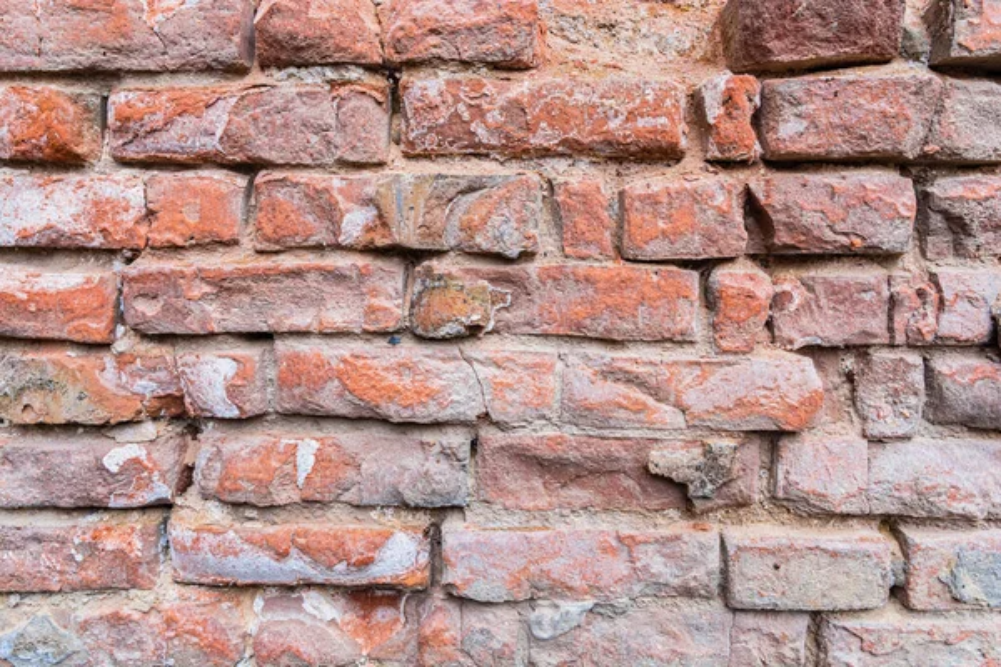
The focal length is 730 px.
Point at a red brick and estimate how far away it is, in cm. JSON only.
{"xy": [588, 299], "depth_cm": 64.0}
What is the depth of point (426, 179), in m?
0.637
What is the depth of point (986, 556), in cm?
64.7
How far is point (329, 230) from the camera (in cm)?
64.4
